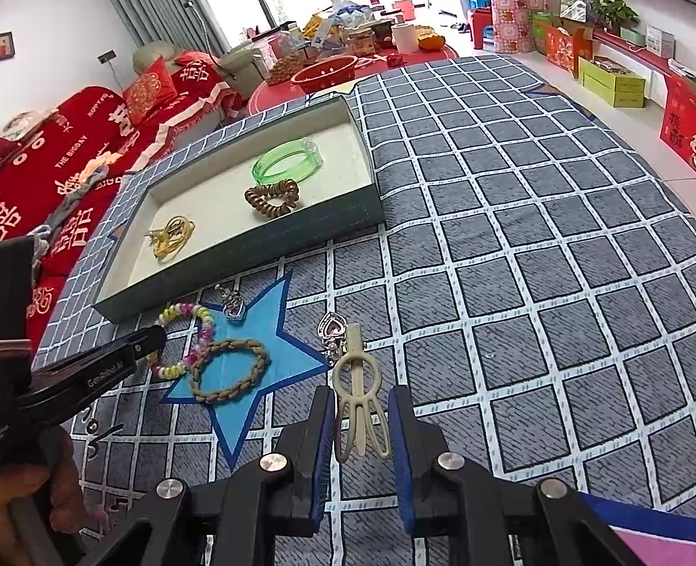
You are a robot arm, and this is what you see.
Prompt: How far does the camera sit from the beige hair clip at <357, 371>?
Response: around 0.130 meters

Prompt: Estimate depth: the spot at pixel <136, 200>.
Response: around 0.494 meters

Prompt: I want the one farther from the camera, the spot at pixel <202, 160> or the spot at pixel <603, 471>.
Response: the spot at pixel <202, 160>

